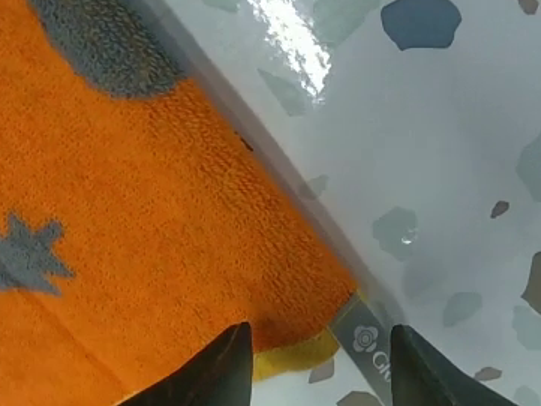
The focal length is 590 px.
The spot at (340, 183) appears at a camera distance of 14.4 centimeters.
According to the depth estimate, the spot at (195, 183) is 14.9 centimeters from the camera.
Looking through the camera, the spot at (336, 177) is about 14.3 centimeters away.
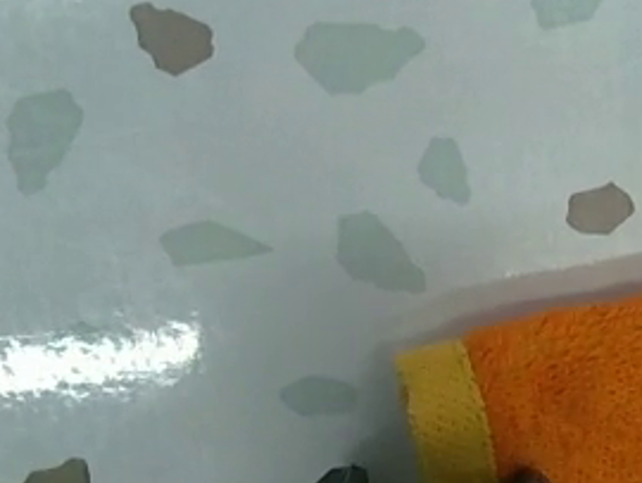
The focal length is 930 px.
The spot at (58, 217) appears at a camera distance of 14.1 centimeters.
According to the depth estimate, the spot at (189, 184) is 13.9 centimeters from the camera.
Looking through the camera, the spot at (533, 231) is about 13.9 centimeters away.
